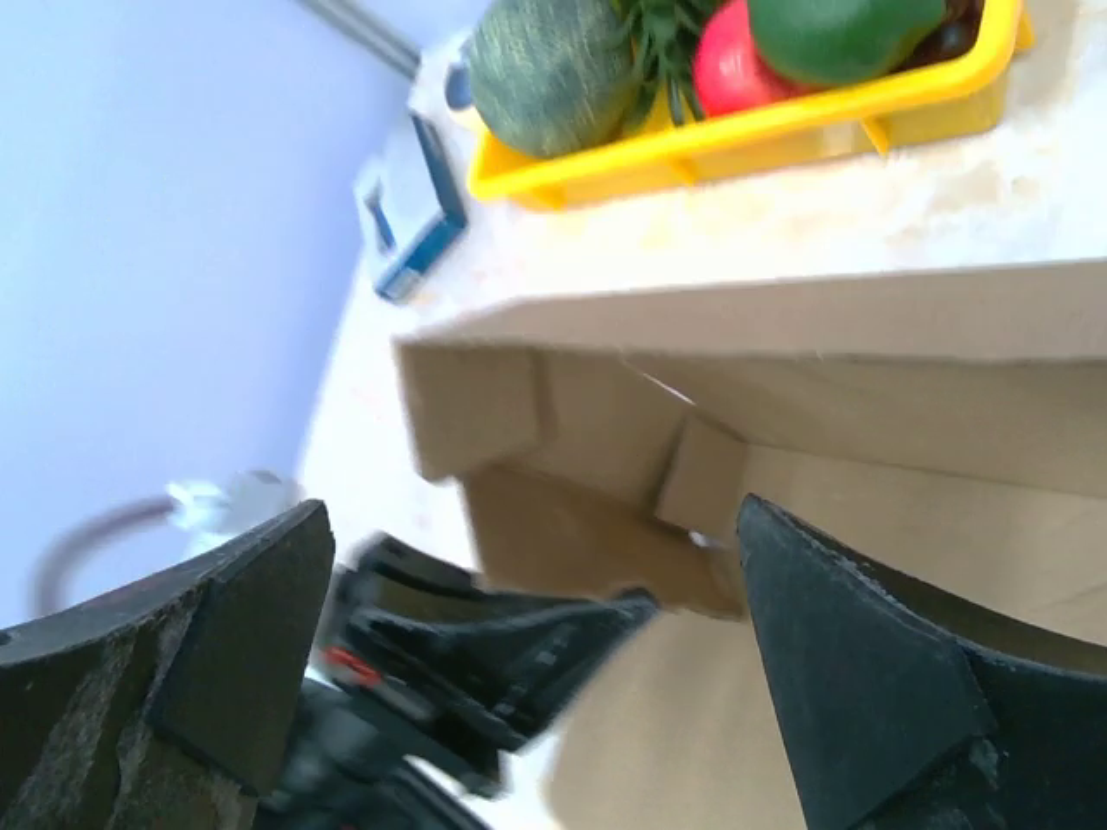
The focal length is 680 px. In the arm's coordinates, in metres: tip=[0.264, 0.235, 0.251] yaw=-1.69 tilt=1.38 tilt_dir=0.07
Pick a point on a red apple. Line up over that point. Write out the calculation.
Red apple: pixel (735, 82)
Where the gripper would land: (901, 621)
Error right in the image ≈ -0.003 m
Error up in the image ≈ 0.275 m
Image right, in the arm's axes = (cos(yaw), sin(yaw)) = (cos(-1.69), sin(-1.69)) = (-0.119, -0.993)
Image up, in the arm's axes = (-sin(yaw), cos(yaw)) = (0.993, -0.119)
Move = error right * image right + error up * image up = -0.003 * (-0.119, -0.993) + 0.275 * (0.993, -0.119) = (0.273, -0.030) m
Target = tip + move = (0.264, 0.235) + (0.273, -0.030) = (0.537, 0.205) m
Length of the move = sqrt(0.273^2 + (-0.030)^2) = 0.275 m
Already lined up (within 0.02 m)? 0.275 >= 0.02, so no
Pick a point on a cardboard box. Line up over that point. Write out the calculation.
Cardboard box: pixel (921, 414)
Where the gripper would land: (901, 621)
Error right in the image ≈ 0.043 m
Error up in the image ≈ 0.064 m
Image right, in the arm's axes = (cos(yaw), sin(yaw)) = (cos(-1.69), sin(-1.69)) = (-0.119, -0.993)
Image up, in the arm's axes = (-sin(yaw), cos(yaw)) = (0.993, -0.119)
Move = error right * image right + error up * image up = 0.043 * (-0.119, -0.993) + 0.064 * (0.993, -0.119) = (0.058, -0.050) m
Target = tip + move = (0.264, 0.235) + (0.058, -0.050) = (0.322, 0.185) m
Length of the move = sqrt(0.058^2 + (-0.050)^2) = 0.077 m
Already lined up (within 0.02 m)? 0.077 >= 0.02, so no
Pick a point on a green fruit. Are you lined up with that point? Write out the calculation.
Green fruit: pixel (817, 42)
Where the gripper would land: (901, 621)
Error right in the image ≈ 0.047 m (measured in the arm's xy plane; from this camera angle, the point appears left of the landing spot)
Error up in the image ≈ 0.237 m
Image right, in the arm's axes = (cos(yaw), sin(yaw)) = (cos(-1.69), sin(-1.69)) = (-0.119, -0.993)
Image up, in the arm's axes = (-sin(yaw), cos(yaw)) = (0.993, -0.119)
Move = error right * image right + error up * image up = 0.047 * (-0.119, -0.993) + 0.237 * (0.993, -0.119) = (0.230, -0.075) m
Target = tip + move = (0.264, 0.235) + (0.230, -0.075) = (0.494, 0.160) m
Length of the move = sqrt(0.230^2 + (-0.075)^2) = 0.242 m
Lined up (within 0.02 m)? 0.242 >= 0.02, so no
